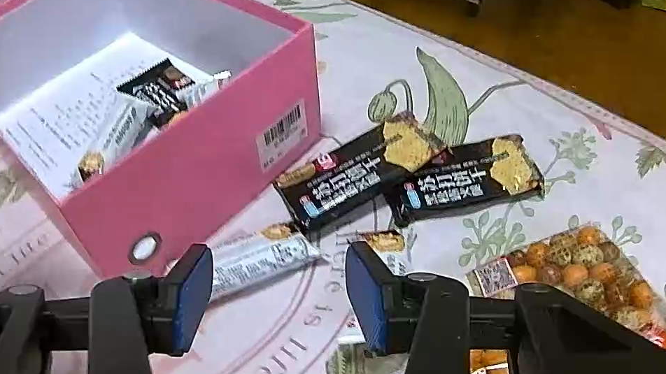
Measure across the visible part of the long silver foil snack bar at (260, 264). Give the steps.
Physical span ≈ 3.1 cm
Opposite edges: (250, 237), (267, 281)
Span in pixels = √((267 − 250)² + (281 − 237)²) = 47 px
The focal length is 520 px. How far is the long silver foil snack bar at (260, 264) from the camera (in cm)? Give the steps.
Depth = focal length × physical span ÷ span in pixels = 520 × 3.1 ÷ 47 = 34.3 cm
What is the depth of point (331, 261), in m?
0.345
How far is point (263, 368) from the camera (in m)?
0.292
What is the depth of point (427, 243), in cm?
34.2
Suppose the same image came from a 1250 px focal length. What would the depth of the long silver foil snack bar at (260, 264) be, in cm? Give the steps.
Depth = focal length × physical span ÷ span in pixels = 1250 × 3.1 ÷ 47 = 82.4 cm
